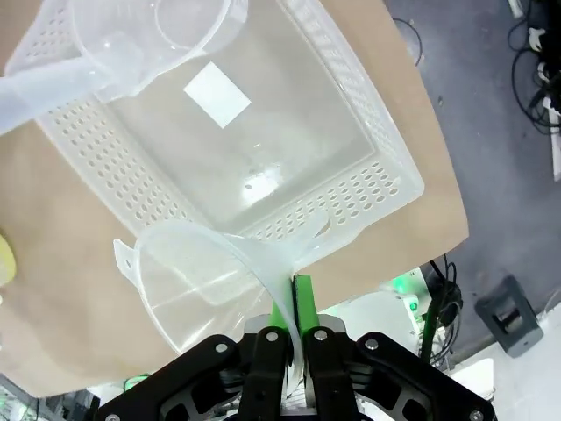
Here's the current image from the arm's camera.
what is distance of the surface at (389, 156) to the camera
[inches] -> 10.1 inches.
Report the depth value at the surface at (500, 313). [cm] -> 138.5 centimetres.
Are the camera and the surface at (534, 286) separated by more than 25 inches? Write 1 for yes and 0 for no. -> 1
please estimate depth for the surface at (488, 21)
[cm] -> 78.0 centimetres.
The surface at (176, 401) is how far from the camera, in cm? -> 7.8 centimetres.
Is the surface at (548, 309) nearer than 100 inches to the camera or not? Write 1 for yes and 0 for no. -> 1
